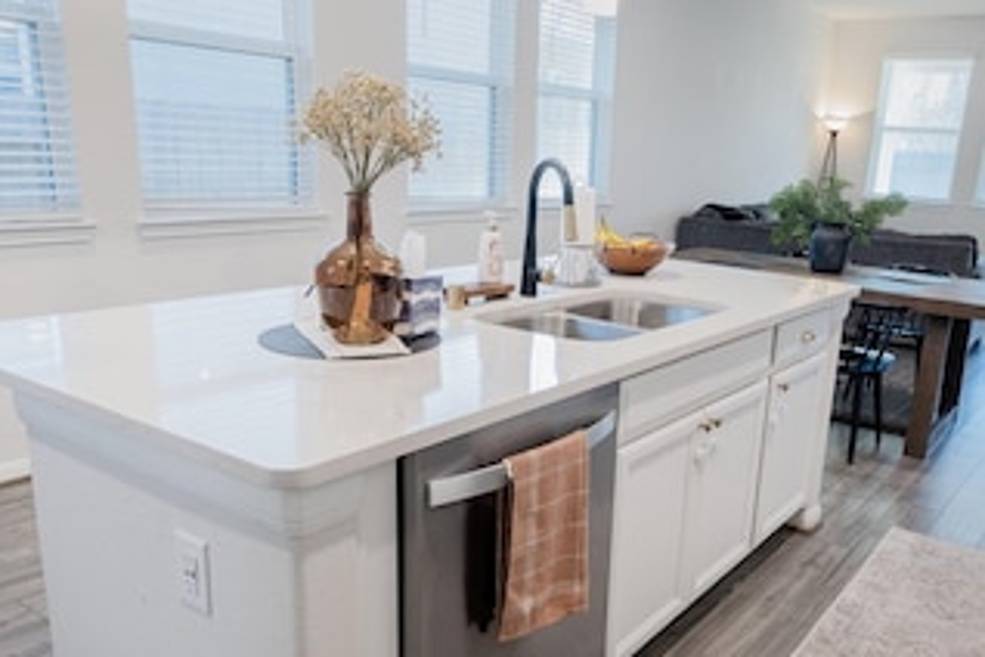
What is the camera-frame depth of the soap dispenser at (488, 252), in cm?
240.0
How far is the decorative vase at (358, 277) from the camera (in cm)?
170.0
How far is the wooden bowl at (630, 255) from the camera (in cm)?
282.6
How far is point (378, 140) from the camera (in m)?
1.647
